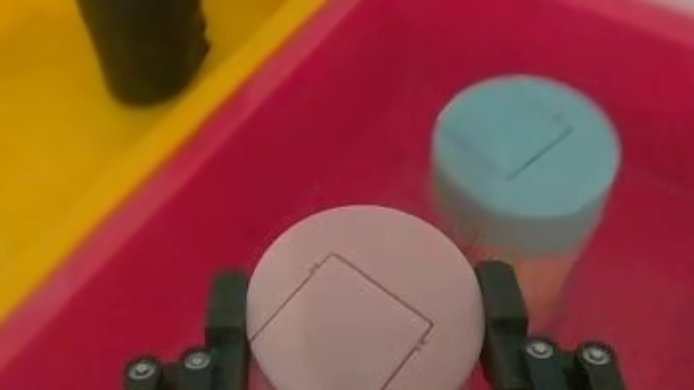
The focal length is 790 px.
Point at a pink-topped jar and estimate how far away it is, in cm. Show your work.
Location: (358, 329)
Edge pixels: (247, 331), (484, 331)
Size in pixels = 484 - 247 = 237 px
Real size: about 4.8 cm
Distance = focal length * real size / size in pixels = 790 * 4.8 / 237 = 16.0 cm
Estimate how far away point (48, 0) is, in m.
0.417
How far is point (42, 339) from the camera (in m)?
0.232
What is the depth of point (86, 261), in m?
0.245
